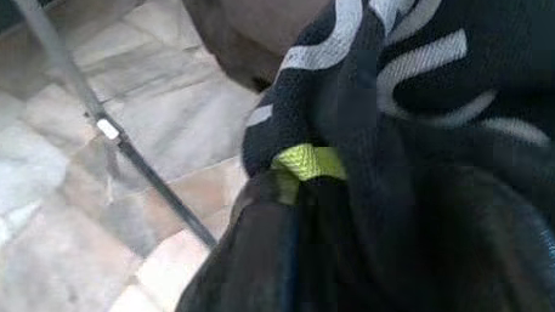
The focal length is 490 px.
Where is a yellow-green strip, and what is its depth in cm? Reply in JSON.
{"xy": [311, 163], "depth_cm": 8.6}
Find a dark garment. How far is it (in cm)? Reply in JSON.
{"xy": [493, 78], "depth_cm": 10.1}
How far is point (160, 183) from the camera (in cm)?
81.7
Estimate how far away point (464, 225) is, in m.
0.075
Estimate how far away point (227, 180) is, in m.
1.059
